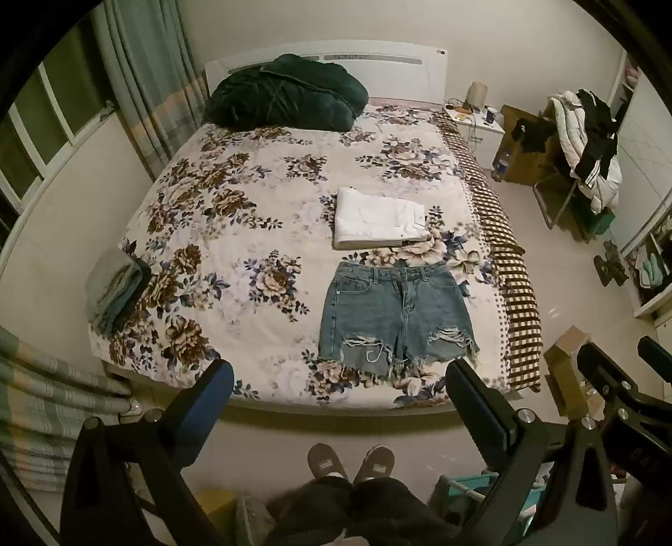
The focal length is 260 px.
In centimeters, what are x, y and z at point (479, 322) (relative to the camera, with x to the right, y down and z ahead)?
(44.2, 12.0, 70.2)

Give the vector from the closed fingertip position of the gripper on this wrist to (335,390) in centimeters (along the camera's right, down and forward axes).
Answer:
(-0.2, 26.1, 53.6)

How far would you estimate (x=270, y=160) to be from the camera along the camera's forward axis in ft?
3.728

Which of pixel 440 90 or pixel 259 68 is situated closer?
pixel 259 68

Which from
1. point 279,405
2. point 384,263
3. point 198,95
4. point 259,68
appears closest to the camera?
point 279,405

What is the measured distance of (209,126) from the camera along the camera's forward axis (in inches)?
56.85

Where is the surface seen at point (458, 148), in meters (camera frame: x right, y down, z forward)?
(0.688, -0.764, 1.184)

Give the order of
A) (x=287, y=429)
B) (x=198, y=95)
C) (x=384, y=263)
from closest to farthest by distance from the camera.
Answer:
(x=384, y=263) < (x=287, y=429) < (x=198, y=95)

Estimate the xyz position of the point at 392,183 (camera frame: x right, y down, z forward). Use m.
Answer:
(0.240, -0.428, 1.020)

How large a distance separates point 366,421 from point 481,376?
0.577m

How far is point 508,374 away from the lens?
0.638m

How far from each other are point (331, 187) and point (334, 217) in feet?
0.715

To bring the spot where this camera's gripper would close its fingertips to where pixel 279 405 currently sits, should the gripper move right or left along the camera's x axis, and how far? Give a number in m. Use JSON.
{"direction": "left", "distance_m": 0.165}

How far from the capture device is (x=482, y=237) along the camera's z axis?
0.850 meters

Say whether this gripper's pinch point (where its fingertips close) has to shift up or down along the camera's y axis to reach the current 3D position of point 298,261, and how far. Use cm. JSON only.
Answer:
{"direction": "up", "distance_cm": 10.7}

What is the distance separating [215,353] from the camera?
0.715 meters

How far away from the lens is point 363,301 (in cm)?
75.8

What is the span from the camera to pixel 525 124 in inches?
50.06

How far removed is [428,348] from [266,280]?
21.33 inches

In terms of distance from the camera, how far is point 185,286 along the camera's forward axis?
81.2 cm

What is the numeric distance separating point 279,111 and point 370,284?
1164 mm

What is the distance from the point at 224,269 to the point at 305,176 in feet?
1.790

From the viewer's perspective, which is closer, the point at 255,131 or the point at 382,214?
the point at 382,214

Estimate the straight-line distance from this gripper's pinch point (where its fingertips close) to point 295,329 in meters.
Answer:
0.624

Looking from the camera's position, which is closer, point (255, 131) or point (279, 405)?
point (279, 405)

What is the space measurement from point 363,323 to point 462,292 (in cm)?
33.3

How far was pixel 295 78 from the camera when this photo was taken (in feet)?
3.814
